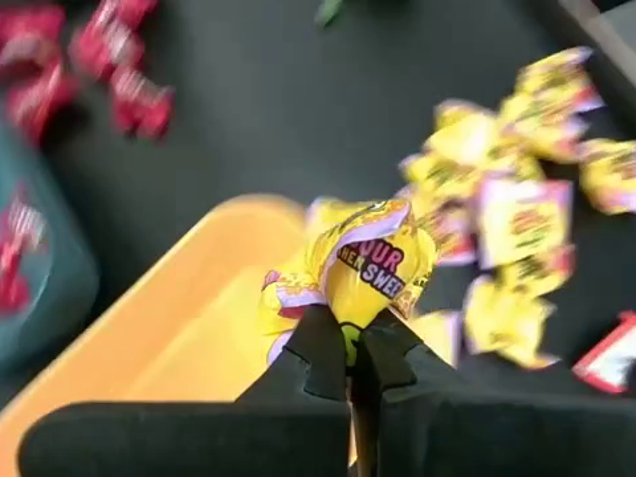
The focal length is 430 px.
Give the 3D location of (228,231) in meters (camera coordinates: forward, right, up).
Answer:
(0.303, -0.064, 0.005)

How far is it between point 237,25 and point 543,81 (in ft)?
1.05

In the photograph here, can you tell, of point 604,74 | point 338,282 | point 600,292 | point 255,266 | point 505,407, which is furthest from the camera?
point 604,74

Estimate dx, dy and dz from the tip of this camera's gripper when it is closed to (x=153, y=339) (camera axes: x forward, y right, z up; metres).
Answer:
(0.220, -0.134, -0.061)

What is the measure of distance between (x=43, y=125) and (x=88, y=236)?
0.13 metres

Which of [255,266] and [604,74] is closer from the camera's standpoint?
[255,266]

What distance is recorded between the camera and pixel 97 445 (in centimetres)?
3.4

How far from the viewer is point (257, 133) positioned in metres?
0.43

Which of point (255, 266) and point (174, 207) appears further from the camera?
point (174, 207)

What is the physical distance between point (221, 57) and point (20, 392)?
1.260 feet

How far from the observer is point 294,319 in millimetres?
104

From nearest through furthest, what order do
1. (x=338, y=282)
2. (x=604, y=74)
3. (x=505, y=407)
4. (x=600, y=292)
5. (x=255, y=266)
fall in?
(x=505, y=407)
(x=338, y=282)
(x=255, y=266)
(x=600, y=292)
(x=604, y=74)

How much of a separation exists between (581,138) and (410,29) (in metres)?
0.20

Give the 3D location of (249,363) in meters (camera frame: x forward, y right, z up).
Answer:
(0.371, -0.060, -0.109)

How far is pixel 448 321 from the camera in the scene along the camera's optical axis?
1.226ft

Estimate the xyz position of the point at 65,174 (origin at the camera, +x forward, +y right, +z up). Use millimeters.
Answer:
(417, -258, 66)

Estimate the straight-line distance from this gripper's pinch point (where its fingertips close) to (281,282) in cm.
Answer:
1.5

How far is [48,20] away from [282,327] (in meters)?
0.52

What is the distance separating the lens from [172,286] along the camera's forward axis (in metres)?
0.30

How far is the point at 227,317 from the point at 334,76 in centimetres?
26.9

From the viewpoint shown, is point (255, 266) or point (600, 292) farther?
point (600, 292)

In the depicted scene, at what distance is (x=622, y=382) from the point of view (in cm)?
37.7

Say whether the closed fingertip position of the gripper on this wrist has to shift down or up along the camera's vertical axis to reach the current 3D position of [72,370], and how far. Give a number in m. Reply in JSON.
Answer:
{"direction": "down", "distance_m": 0.068}

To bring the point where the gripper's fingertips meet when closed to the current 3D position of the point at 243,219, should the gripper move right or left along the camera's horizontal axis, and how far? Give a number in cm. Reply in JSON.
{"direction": "left", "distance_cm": 5.5}

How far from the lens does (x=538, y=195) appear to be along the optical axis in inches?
15.28

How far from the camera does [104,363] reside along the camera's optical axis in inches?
11.63

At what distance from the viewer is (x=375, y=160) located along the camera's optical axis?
1.401 feet
